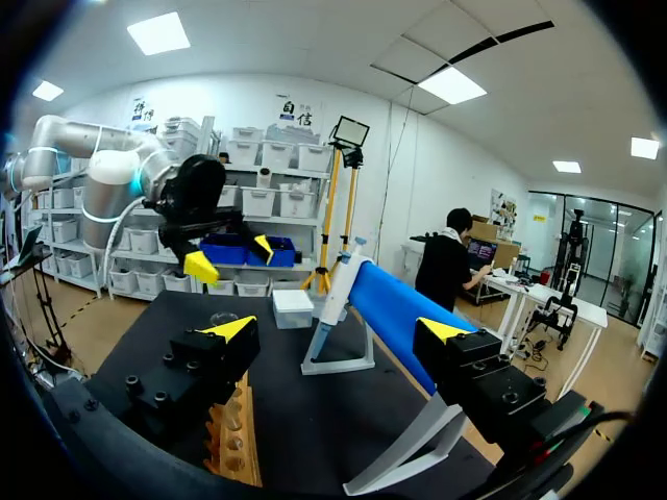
Report the depth value at the white box at [293, 306].
=> 0.579 m.
What is the true 3D distance from the spot at pixel [250, 76] to the pipette at [331, 304]?
=> Just about 2.733 m.
For this image, determine the depth of the pipette at [331, 304].
=> It's 0.329 m away.
